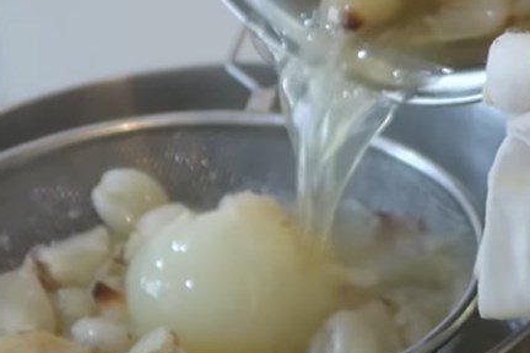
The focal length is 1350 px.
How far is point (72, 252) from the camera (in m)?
0.734
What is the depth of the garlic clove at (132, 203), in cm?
75.9
